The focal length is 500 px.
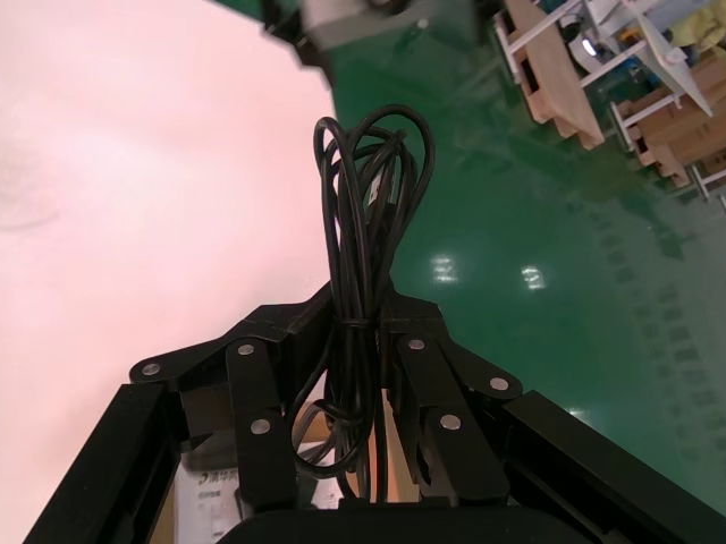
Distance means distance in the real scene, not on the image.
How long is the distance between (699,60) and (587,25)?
0.744m

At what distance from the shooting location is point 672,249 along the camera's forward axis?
330.0cm

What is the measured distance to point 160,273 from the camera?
0.387 m

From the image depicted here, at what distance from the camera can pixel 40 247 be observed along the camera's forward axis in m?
0.332

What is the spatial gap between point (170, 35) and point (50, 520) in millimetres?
516

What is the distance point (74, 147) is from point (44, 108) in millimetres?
37

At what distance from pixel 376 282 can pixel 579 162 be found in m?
3.143

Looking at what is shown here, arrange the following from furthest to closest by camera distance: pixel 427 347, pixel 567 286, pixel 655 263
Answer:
1. pixel 655 263
2. pixel 567 286
3. pixel 427 347

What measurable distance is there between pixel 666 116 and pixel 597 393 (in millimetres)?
2513

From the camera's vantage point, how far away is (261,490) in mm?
72

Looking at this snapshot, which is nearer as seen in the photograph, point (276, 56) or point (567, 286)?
point (276, 56)

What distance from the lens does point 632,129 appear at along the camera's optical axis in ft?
12.133

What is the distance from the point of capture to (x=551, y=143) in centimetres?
279.5

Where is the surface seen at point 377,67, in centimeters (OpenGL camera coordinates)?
(5.0, 79.0, -191.9)

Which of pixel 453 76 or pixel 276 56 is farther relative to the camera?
pixel 453 76

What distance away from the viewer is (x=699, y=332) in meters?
3.000

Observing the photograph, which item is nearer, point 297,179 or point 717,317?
point 297,179

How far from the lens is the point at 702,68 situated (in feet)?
11.085

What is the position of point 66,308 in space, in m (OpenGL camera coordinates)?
(-0.207, -0.026, -0.330)

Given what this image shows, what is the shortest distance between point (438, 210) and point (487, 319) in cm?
42.2

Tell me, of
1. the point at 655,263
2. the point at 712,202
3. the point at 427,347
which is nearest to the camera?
the point at 427,347

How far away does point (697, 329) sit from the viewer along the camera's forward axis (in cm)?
300.5

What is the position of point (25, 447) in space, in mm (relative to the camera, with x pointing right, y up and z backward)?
(-208, -108, -288)
